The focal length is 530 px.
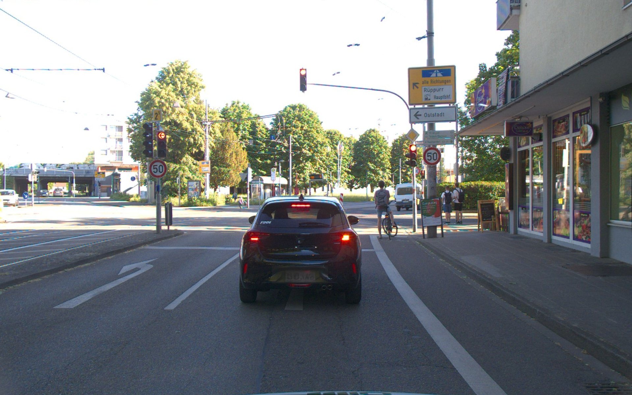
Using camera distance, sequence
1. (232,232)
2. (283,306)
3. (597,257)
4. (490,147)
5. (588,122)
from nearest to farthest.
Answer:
(283,306) < (597,257) < (588,122) < (232,232) < (490,147)

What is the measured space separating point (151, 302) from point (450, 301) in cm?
415

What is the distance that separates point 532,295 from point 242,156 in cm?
5767

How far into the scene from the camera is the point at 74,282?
880 centimetres

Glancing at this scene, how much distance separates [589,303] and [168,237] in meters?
13.0

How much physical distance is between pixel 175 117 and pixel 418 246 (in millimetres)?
47345

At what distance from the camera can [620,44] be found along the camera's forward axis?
22.9 feet

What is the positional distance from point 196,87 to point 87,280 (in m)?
52.5

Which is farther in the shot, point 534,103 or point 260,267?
point 534,103

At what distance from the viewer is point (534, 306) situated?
6881 mm

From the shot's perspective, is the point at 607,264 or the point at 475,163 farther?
the point at 475,163

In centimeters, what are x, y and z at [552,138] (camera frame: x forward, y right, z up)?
(1369, 597, 138)

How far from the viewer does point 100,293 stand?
7.90m

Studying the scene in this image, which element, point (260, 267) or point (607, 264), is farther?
point (607, 264)

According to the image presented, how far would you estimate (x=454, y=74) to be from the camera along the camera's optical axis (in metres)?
17.4

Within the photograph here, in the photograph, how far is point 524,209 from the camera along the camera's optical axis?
53.4 ft

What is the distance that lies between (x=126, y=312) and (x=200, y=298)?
3.58 feet

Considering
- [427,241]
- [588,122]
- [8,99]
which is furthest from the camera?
[8,99]

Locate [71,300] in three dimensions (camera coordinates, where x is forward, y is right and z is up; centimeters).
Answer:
(732, -344, -140)

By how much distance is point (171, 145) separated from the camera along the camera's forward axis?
6144 cm

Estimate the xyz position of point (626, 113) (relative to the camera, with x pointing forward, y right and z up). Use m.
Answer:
(10.01, 5.75, 1.46)

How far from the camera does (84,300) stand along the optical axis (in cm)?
734

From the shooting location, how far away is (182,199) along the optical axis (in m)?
59.5
